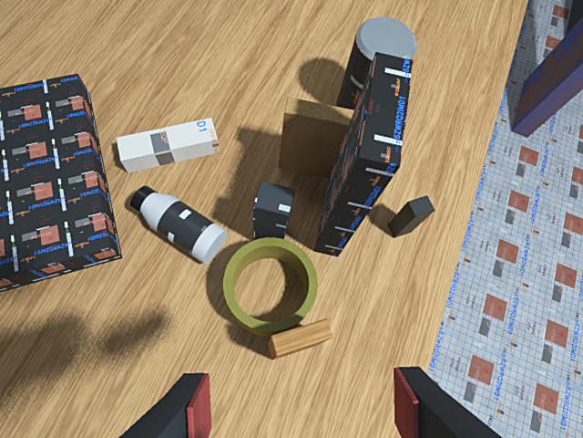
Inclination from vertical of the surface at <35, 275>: 0°
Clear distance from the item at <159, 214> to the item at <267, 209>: 29 mm
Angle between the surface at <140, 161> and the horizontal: 89°
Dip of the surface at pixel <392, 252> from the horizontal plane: 0°
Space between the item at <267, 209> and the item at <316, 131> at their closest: 72 mm
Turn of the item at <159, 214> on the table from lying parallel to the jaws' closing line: 34°
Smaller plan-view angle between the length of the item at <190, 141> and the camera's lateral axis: 18°
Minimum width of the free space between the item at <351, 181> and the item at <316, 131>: 5 mm
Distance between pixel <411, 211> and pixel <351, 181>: 148 mm
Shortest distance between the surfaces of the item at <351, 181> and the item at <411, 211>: 51 mm
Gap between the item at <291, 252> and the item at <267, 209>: 3 mm
